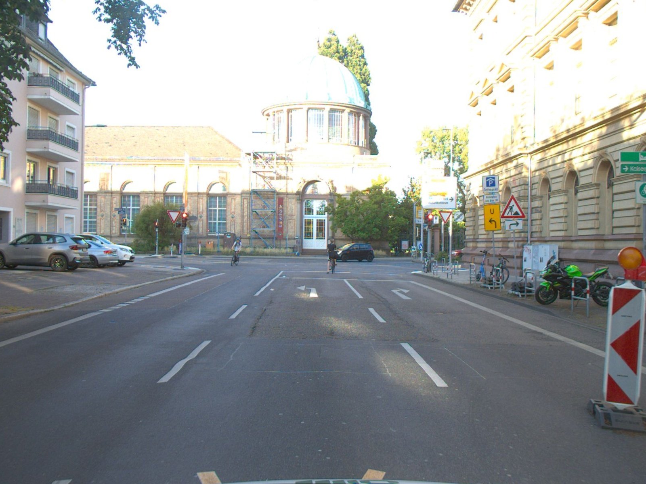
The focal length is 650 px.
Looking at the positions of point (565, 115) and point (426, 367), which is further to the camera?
point (565, 115)

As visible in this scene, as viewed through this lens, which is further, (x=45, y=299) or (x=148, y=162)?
(x=148, y=162)

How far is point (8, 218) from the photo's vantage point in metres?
32.1

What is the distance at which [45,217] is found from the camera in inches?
1423

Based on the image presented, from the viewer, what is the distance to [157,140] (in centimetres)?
7760

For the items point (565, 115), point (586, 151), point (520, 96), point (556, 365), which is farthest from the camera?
point (520, 96)

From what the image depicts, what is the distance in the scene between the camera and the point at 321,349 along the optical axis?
9.37 meters

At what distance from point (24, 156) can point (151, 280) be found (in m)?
12.2

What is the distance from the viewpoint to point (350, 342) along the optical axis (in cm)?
1018

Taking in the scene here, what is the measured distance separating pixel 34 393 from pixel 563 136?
23908mm

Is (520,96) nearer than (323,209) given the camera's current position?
Yes

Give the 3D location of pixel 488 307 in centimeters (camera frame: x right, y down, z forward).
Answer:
(430, 162, 1706)

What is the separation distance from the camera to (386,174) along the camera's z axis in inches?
2828

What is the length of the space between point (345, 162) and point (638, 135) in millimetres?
51768

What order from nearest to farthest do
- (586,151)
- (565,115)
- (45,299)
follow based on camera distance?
(45,299)
(586,151)
(565,115)

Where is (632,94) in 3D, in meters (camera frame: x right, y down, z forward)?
(10.02, -4.55, 21.26)

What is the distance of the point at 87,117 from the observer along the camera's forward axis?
1665 inches

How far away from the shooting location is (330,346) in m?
9.83

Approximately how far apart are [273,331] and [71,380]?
458cm

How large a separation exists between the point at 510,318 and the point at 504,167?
20.8 metres

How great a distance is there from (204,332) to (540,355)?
18.0 feet

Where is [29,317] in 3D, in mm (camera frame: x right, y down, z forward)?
(-6270, 1543, 13836)

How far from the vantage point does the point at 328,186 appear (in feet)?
234
